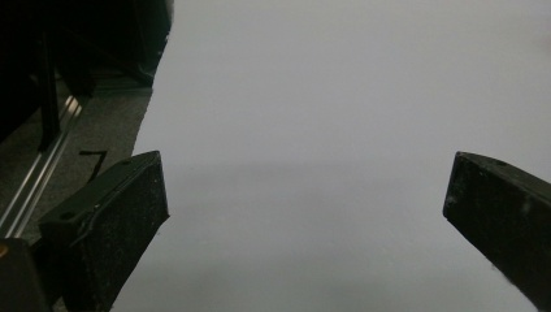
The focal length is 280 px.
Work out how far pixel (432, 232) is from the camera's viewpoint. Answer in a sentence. Pixel (432, 232) is at a depth of 164 mm.
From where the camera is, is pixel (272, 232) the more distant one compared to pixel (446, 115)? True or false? False
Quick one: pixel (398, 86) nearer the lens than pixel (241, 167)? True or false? False
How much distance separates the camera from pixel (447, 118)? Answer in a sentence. The depth at pixel (447, 118) is 232 mm.
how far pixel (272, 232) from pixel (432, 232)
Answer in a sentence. The direct distance between pixel (272, 232) and pixel (432, 232) works out to 94 mm.
